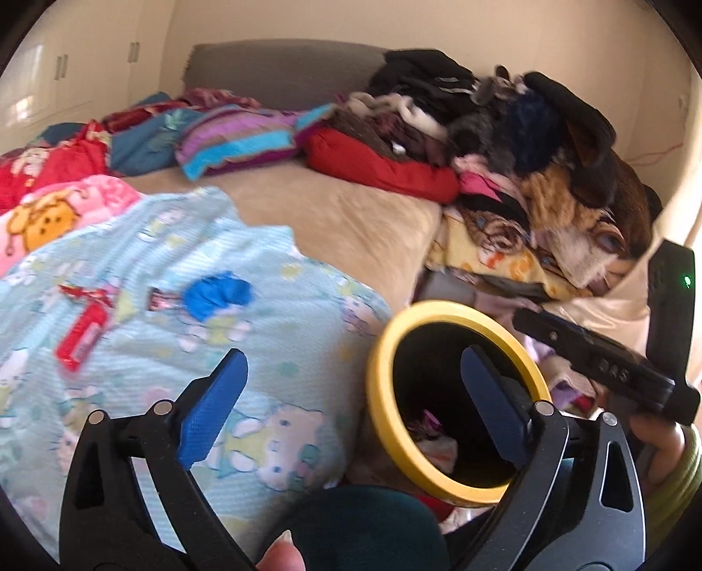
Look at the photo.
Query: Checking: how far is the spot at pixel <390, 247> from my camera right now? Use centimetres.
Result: 53.8 cm
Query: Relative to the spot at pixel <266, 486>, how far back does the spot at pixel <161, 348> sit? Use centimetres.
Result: 6.4 cm
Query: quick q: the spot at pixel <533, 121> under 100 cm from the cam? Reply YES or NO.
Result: YES
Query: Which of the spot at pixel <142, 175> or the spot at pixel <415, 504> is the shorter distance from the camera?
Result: The spot at pixel <415, 504>
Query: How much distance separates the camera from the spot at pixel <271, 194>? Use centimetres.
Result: 60.9 cm
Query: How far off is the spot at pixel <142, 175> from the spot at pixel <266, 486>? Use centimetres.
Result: 86.2 cm
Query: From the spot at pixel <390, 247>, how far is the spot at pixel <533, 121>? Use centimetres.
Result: 66.5 cm
